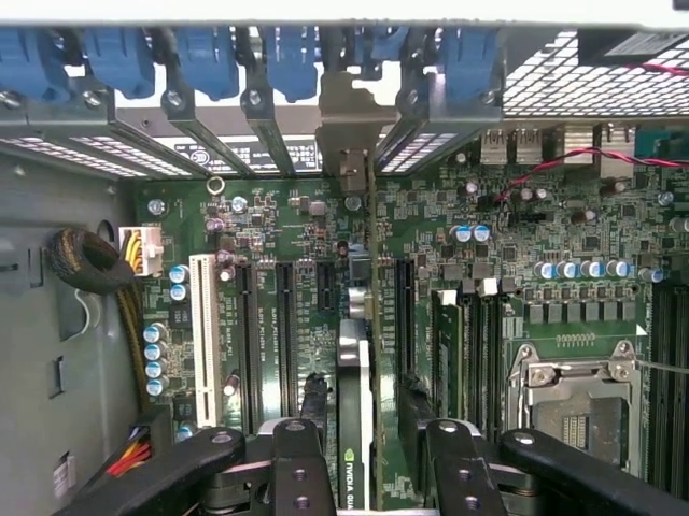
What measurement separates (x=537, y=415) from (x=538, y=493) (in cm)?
15.5

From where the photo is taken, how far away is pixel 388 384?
0.23 metres

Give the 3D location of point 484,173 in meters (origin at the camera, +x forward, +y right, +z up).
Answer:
(0.220, 0.073, 0.046)

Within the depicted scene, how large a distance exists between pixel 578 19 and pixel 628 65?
38 mm

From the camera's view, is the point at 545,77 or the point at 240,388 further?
the point at 240,388

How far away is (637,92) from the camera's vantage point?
6.13 inches

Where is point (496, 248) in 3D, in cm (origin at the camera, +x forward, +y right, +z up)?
(22.5, 8.1, 0.7)

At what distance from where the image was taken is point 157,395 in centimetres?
21.2

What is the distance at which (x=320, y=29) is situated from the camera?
0.10 meters

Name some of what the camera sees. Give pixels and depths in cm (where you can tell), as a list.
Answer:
- silver processor socket (577, 398): 23.0 cm
- thin green gpu card (362, 376)
- green motherboard (517, 216): 22.1 cm

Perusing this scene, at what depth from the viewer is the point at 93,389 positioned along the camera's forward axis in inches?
7.24

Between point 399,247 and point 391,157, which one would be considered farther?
point 399,247

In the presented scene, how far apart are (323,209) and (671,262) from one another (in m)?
0.19

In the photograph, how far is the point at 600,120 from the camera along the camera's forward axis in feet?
0.62

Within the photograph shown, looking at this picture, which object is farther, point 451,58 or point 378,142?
point 378,142

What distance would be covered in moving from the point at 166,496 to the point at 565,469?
0.08 metres

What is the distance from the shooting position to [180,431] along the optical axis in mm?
217

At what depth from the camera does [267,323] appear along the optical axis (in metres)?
0.22
